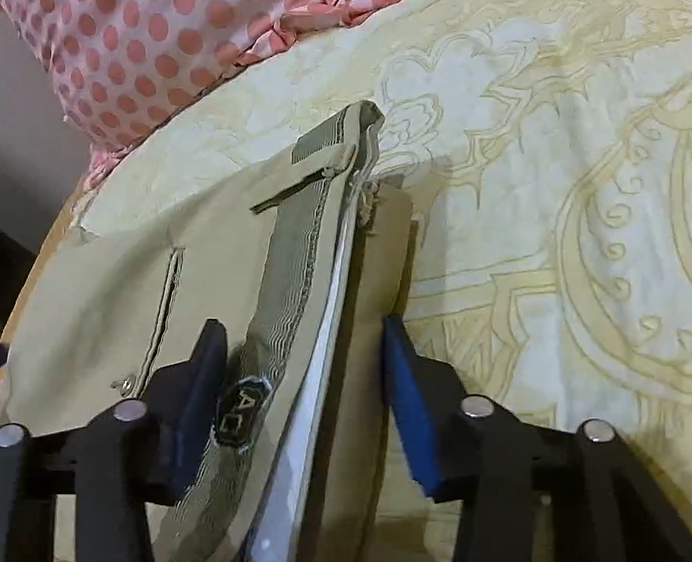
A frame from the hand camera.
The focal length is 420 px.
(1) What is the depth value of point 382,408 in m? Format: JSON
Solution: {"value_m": 0.111}
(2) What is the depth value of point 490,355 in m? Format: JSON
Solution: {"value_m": 0.109}
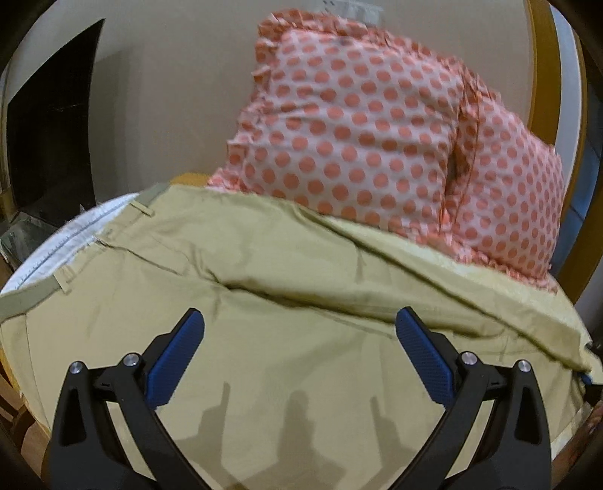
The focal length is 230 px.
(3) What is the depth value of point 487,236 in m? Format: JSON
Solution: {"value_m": 0.383}
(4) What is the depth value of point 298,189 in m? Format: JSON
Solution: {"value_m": 0.414}
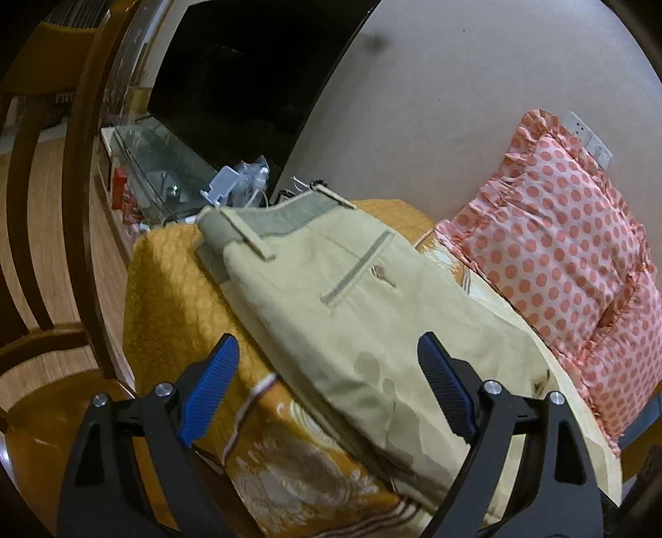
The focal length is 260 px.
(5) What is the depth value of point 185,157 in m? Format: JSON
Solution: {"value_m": 0.939}
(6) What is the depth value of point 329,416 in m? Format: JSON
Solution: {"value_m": 0.110}
